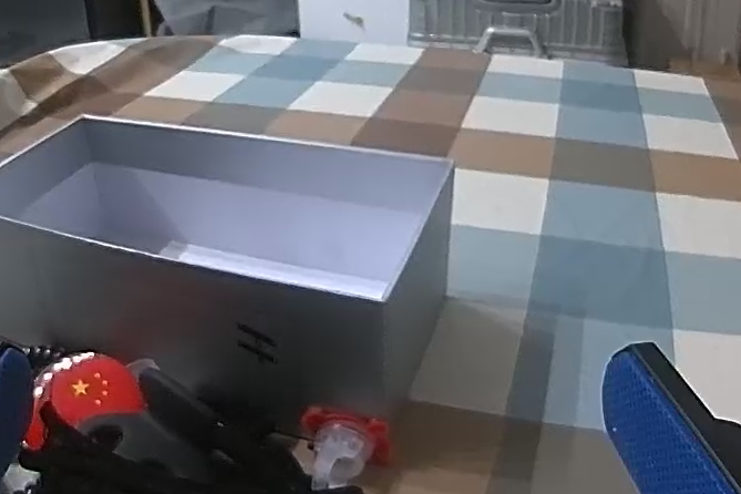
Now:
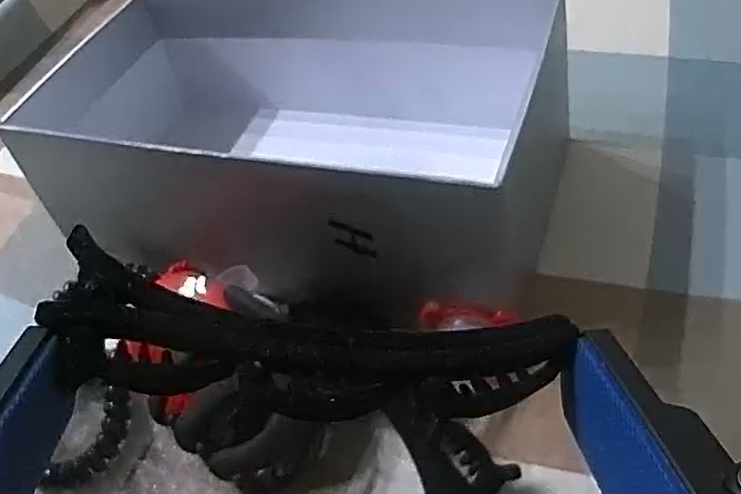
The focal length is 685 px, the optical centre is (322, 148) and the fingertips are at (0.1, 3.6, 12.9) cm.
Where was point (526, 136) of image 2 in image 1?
[408, 279]
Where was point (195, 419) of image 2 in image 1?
[98, 482]
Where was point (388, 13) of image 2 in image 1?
[298, 169]
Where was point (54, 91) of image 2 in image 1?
out of view
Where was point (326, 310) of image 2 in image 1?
[221, 408]
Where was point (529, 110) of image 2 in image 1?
[413, 256]
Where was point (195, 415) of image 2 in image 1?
[98, 478]
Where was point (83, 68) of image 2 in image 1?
[25, 170]
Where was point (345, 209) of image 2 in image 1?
[253, 316]
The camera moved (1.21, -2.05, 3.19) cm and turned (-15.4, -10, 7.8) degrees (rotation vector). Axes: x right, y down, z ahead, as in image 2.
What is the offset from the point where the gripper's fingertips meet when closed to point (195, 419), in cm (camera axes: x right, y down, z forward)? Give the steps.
In image 1: (98, 482)
Lens distortion: too large to triangulate
Estimated depth ~ 16.2 cm
Right of the camera ~ -3.2 cm
Down from the camera ~ 6.9 cm
Offset = (right, down, depth) - fingertips = (-3.2, 6.9, 16.2) - (0.1, 3.6, 12.9) = (-3.3, 3.3, 3.3) cm
Would the fingertips close on that exact spot? no
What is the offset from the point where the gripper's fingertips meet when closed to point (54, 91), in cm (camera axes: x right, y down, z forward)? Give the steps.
In image 1: out of view, so can't triangulate
Estimated depth ~ 25.2 cm
Right of the camera ~ -10.4 cm
Down from the camera ~ -2.2 cm
Offset = (right, down, depth) - fingertips = (-10.4, -2.2, 25.2) - (0.1, 3.6, 12.9) = (-10.5, -5.8, 12.3) cm
Would the fingertips close on that exact spot? no
